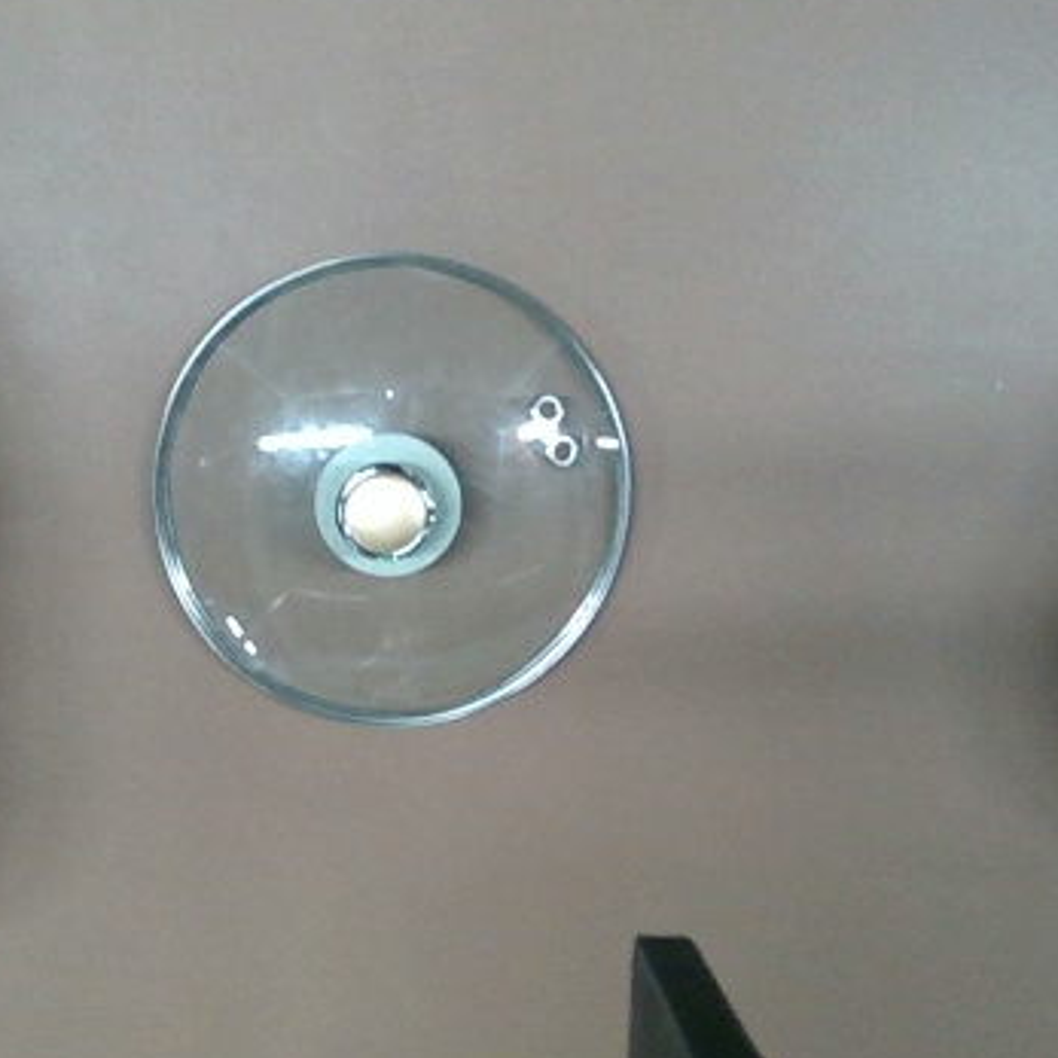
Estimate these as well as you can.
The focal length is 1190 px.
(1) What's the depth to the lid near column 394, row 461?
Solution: 557 millimeters
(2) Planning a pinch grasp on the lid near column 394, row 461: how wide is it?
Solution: 240 millimeters
